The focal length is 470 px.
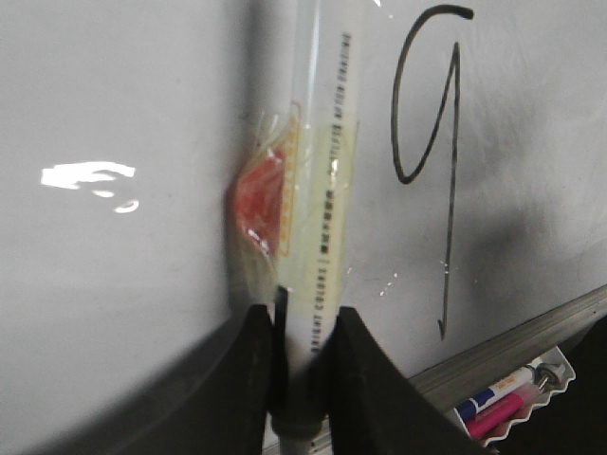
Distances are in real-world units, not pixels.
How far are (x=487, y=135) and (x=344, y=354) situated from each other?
0.14 m

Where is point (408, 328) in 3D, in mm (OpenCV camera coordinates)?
(41, 47, 185)

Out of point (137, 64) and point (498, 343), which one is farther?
point (498, 343)

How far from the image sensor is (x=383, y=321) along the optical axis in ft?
0.57

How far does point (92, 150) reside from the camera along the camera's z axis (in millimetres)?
102

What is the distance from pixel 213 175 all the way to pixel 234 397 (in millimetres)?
60

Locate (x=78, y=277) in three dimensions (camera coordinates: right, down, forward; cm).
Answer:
(-4.9, 1.5, 10.3)

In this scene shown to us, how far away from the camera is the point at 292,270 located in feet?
0.35

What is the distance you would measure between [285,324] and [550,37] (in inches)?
7.79

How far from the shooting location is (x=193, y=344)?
12.3 cm

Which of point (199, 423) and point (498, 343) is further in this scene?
point (498, 343)

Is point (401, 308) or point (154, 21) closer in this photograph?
point (154, 21)

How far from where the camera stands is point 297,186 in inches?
4.13

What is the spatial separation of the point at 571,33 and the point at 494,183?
9.2 cm

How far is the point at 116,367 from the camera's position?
111 mm

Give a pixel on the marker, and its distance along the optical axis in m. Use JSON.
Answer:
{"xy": [322, 190], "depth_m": 0.103}

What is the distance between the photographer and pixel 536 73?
0.716ft

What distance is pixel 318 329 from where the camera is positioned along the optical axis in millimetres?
105
